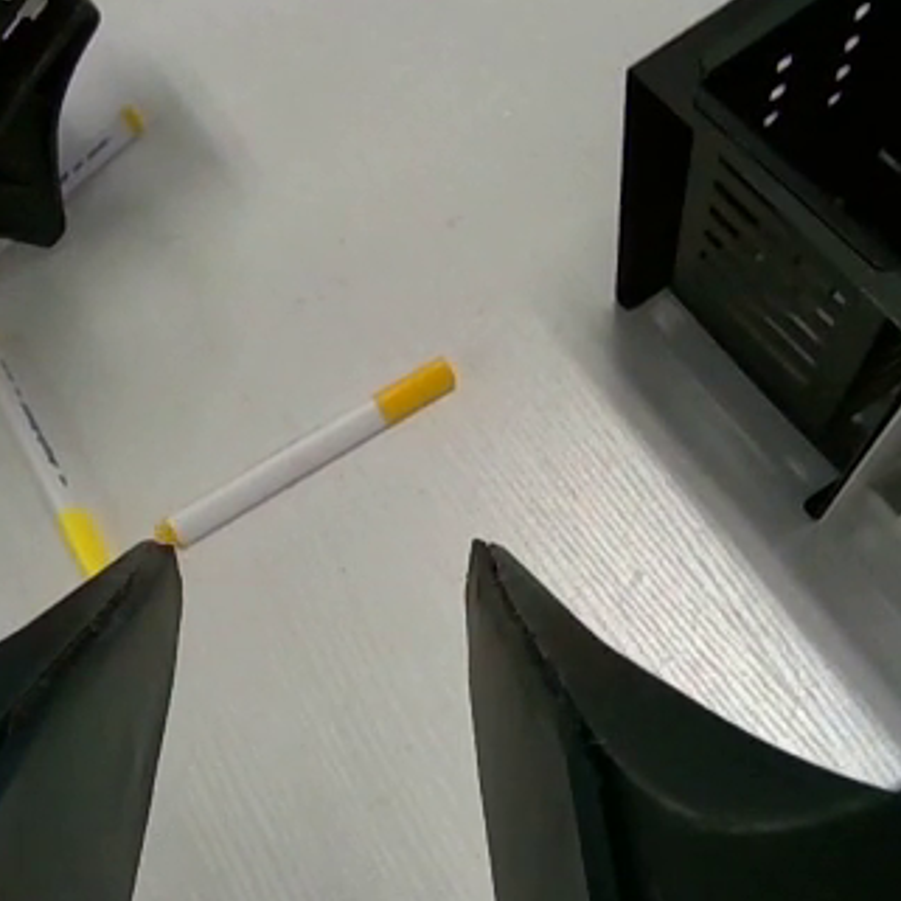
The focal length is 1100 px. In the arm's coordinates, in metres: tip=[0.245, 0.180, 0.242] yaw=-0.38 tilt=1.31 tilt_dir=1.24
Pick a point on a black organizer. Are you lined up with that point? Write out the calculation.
Black organizer: at (888, 141)
Where the gripper would land if it went straight down: (467, 778)
Offset right in the picture ~ 0.146 m
Offset up in the picture ~ 0.187 m
Picture right, in the arm's axes = (cos(yaw), sin(yaw)) = (cos(-0.38), sin(-0.38)) = (0.929, -0.371)
Picture up, in the arm's axes = (-sin(yaw), cos(yaw)) = (0.371, 0.929)
Move = offset right * picture right + offset up * picture up = 0.146 * (0.929, -0.371) + 0.187 * (0.371, 0.929) = (0.205, 0.120) m
Goal = tip + move = (0.245, 0.180) + (0.205, 0.120) = (0.450, 0.300) m
Length of the move = sqrt(0.205**2 + 0.120**2) = 0.238 m
Lined up (within 0.02 m)? 0.238 >= 0.02, so no
